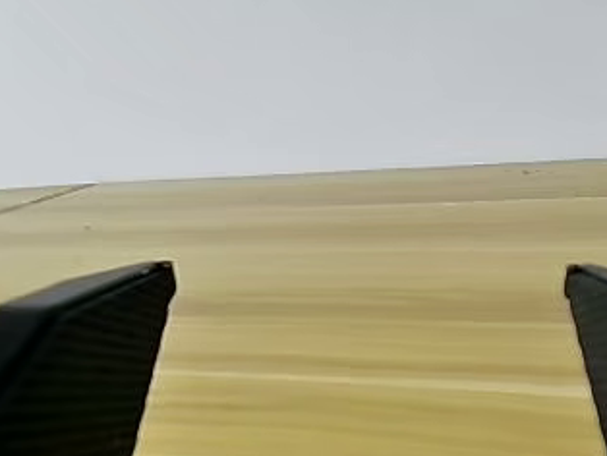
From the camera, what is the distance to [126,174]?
2.291 ft

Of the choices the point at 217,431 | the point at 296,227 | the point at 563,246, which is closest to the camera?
the point at 217,431

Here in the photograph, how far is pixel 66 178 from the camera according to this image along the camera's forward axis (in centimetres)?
72.1

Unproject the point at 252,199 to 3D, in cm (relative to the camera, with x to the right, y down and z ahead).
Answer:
(-4.9, -2.7, 57.4)

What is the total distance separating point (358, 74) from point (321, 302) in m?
0.289

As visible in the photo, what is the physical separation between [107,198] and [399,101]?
0.331m

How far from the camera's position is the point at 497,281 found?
1.108 feet

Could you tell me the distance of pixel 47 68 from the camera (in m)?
0.672

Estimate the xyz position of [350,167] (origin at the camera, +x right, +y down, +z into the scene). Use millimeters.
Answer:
(50, -63, 605)

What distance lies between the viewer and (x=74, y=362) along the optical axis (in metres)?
0.073

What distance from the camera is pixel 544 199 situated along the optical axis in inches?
18.05

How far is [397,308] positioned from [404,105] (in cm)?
28.6

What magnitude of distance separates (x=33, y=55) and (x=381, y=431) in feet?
2.006

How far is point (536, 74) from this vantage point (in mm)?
505

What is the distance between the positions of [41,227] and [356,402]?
44.5 cm

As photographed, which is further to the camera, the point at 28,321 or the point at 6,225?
the point at 6,225

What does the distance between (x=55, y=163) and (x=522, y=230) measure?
1.805 feet

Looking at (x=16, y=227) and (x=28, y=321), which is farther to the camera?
(x=16, y=227)

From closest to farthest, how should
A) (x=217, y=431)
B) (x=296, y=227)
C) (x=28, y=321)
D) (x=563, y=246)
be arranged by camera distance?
(x=28, y=321), (x=217, y=431), (x=563, y=246), (x=296, y=227)

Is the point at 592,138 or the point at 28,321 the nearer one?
the point at 28,321

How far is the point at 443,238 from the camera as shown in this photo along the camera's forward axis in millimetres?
415

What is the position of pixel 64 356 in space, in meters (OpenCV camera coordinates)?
(-0.027, 0.015, 0.071)

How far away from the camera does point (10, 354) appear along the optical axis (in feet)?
0.214
